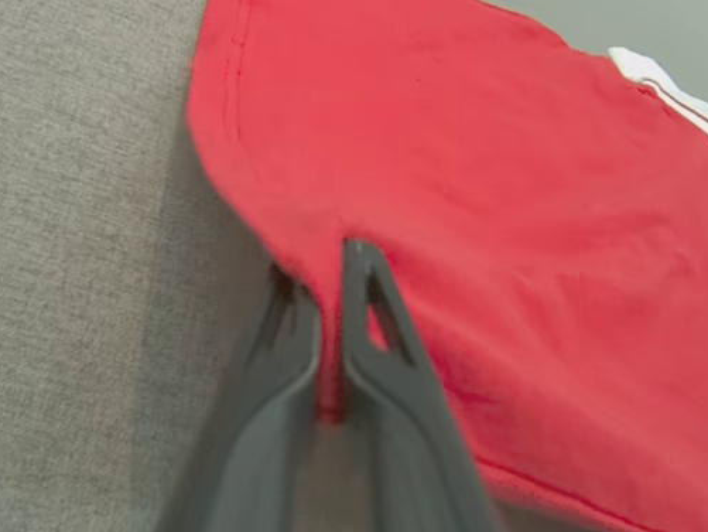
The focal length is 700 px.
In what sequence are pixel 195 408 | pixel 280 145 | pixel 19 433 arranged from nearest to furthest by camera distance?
pixel 19 433 < pixel 195 408 < pixel 280 145

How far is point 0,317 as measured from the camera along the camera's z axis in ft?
0.522

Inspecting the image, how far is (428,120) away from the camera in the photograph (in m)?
0.291

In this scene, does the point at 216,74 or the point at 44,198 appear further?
the point at 216,74

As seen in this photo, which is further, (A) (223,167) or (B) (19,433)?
(A) (223,167)

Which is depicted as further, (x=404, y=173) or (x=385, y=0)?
(x=385, y=0)

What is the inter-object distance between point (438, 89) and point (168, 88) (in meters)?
0.134

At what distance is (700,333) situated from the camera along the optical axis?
306 mm

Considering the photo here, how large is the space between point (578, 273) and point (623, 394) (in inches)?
1.93

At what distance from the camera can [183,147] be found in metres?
0.212

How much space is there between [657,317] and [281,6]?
0.664 ft

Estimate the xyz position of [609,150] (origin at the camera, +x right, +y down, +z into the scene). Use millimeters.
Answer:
(130, -59, 356)

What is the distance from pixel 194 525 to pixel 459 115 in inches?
10.49

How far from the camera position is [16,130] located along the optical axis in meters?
0.185

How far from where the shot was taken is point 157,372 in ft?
0.565

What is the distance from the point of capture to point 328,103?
0.261 metres

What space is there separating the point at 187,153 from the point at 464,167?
121 millimetres

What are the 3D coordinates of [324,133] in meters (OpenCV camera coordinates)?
(-0.011, -0.048, 0.248)

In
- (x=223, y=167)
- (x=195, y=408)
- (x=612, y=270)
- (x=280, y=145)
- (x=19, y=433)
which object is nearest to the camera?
(x=19, y=433)

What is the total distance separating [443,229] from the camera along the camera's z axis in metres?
0.242

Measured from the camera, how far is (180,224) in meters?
0.197

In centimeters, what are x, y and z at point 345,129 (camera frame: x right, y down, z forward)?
(-0.3, -5.1, 25.6)

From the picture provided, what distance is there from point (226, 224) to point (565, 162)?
18.7 centimetres
